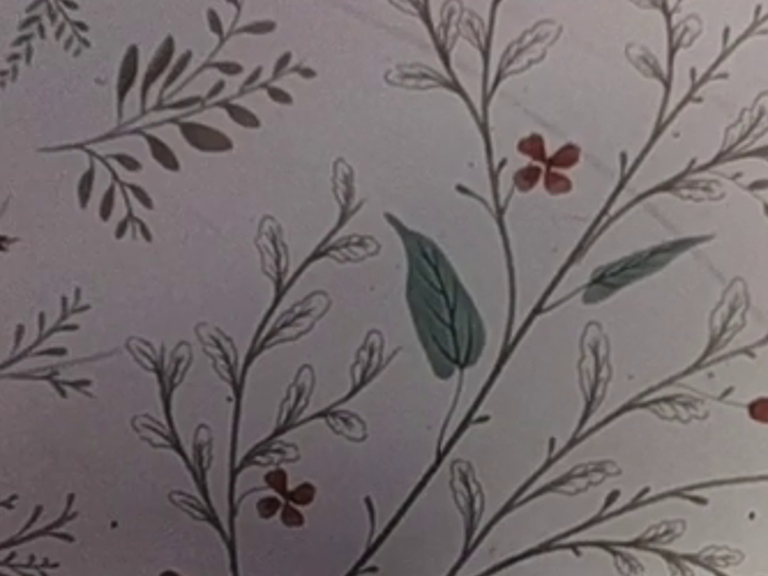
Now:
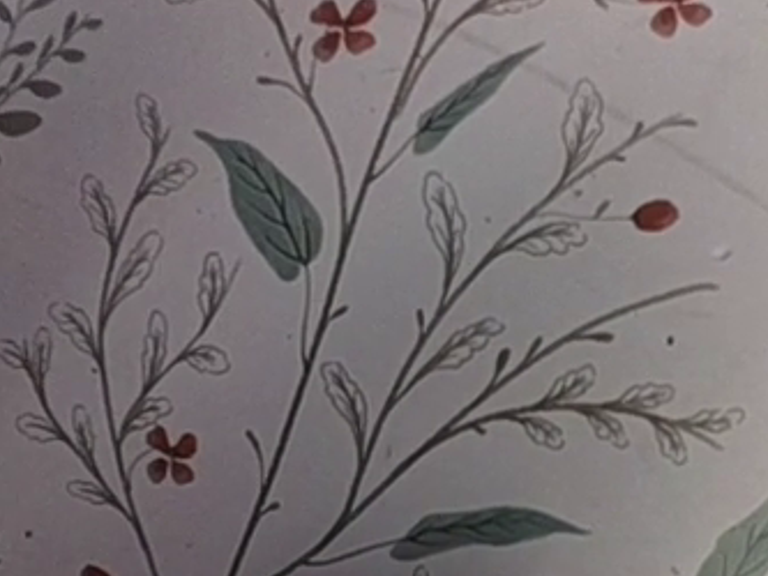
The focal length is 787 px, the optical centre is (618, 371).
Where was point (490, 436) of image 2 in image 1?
[583, 559]
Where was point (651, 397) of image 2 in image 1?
[723, 558]
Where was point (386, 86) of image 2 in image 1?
[572, 232]
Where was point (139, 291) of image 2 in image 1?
[294, 342]
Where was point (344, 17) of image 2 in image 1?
[549, 156]
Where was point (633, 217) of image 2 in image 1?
[749, 406]
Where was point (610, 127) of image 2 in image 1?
[750, 325]
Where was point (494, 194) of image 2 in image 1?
[641, 356]
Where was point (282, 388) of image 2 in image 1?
[411, 469]
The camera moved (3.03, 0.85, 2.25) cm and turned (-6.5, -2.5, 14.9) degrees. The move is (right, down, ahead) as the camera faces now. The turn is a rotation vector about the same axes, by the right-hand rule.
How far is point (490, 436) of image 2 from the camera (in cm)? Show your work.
Same point in image 1: (583, 559)
Lens distortion: small
With the camera's turn undone = (583, 559) rotated by (6.5, 2.5, -14.9) degrees = (654, 466)
Parallax in x = 654 - 490 = 164 px
Pixels from centre = 654 - 618 = 36 px
Depth = (focal length × move right - pixels from centre × move ahead) / parallax = (787 × 3.03 - 36 × 2.25) / 164 = (2384.61 - 81) / 164 = 2303.61 / 164 = 14.0 cm
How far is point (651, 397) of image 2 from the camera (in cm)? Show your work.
Same point in image 1: (723, 558)
Lens distortion: small
With the camera's turn undone = (723, 558) rotated by (6.5, 2.5, -14.9) degrees = (788, 431)
Parallax in x = 788 - 651 = 137 px
Pixels from centre = 788 - 618 = 170 px
Depth = (focal length × move right - pixels from centre × move ahead) / parallax = (787 × 3.03 - 170 × 2.25) / 137 = (2384.61 - 382.5) / 137 = 2002.11 / 137 = 14.6 cm
